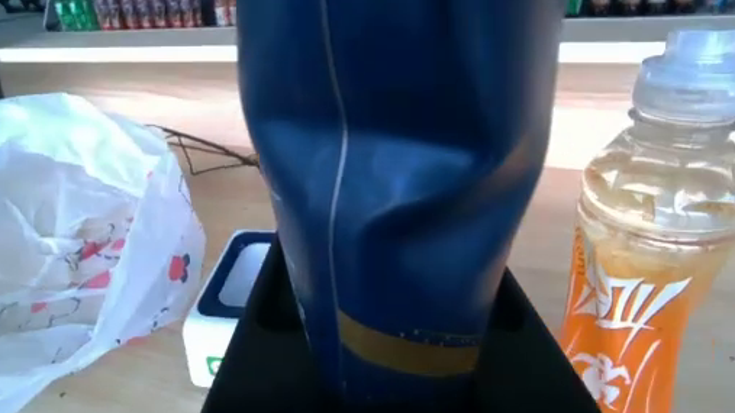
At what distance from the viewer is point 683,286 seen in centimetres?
19.6

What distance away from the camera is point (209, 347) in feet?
0.981

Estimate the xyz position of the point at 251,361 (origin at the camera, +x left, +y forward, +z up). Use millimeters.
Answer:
(18, 72, -24)

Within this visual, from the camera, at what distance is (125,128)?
0.439m

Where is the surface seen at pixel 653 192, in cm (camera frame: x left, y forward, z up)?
(-11.5, 19.8, 0.6)

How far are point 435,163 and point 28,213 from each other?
577mm

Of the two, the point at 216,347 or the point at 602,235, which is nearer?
the point at 602,235

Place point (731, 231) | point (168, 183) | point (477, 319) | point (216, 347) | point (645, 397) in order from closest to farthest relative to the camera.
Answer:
1. point (477, 319)
2. point (731, 231)
3. point (645, 397)
4. point (216, 347)
5. point (168, 183)

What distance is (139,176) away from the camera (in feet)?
1.523

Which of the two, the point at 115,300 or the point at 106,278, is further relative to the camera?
the point at 106,278

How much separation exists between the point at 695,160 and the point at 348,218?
19.2 centimetres

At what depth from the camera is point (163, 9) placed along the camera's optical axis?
169.0 cm

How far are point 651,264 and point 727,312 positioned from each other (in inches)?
9.66

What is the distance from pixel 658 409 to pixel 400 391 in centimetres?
24.0

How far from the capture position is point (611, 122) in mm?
527

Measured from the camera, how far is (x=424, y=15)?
0.042m

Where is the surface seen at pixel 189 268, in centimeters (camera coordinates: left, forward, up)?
(15.5, 40.1, -5.4)

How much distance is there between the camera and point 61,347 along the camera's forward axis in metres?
0.348

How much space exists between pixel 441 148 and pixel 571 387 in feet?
0.150

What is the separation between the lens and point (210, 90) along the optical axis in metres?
0.679

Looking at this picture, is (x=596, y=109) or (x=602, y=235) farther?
(x=596, y=109)

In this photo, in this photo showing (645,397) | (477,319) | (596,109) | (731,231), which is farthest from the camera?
(596,109)

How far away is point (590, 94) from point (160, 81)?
58.3 cm
